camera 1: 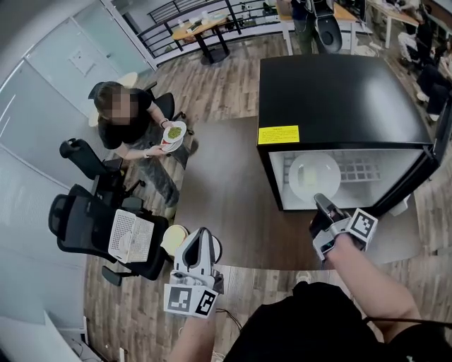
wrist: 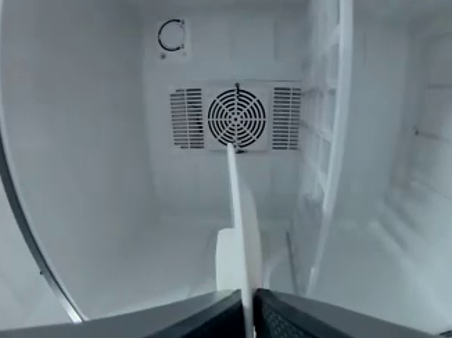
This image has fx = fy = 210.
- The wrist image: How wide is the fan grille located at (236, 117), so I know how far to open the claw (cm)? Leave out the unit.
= 8.3
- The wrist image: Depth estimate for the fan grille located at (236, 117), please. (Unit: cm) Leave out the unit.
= 27.6
